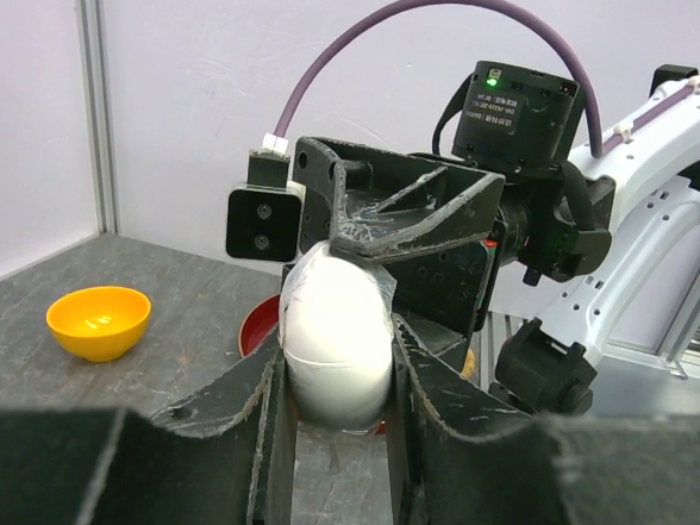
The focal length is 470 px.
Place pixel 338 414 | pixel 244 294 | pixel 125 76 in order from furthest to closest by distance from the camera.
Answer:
pixel 125 76 > pixel 244 294 > pixel 338 414

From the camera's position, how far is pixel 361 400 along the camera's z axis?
104mm

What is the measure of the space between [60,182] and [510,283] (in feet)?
2.564

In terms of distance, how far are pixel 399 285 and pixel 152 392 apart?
42.2 centimetres

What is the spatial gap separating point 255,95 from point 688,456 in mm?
796

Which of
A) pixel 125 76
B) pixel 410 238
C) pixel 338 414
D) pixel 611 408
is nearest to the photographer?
pixel 338 414

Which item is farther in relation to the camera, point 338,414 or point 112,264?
point 112,264

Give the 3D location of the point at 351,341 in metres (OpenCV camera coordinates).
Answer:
(0.000, 0.017, 0.102)

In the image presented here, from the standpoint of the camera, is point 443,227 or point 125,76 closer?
point 443,227

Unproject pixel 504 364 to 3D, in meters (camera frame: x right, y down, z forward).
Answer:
(0.154, 0.103, 0.464)

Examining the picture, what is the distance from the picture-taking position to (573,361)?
42.5 cm

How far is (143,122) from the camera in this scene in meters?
0.822

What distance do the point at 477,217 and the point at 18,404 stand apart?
0.529 meters

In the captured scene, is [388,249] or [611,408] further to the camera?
[611,408]

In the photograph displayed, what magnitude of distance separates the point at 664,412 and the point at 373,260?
0.675 metres

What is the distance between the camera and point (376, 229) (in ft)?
0.437

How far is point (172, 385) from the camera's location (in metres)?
0.537

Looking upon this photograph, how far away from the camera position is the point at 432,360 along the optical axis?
4.30 inches

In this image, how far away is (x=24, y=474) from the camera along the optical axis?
3.5cm

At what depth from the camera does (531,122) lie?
0.794 ft

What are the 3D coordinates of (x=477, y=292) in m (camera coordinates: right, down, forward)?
(0.051, 0.012, 0.187)

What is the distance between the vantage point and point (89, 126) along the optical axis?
32.43 inches

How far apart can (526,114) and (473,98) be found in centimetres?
3.0
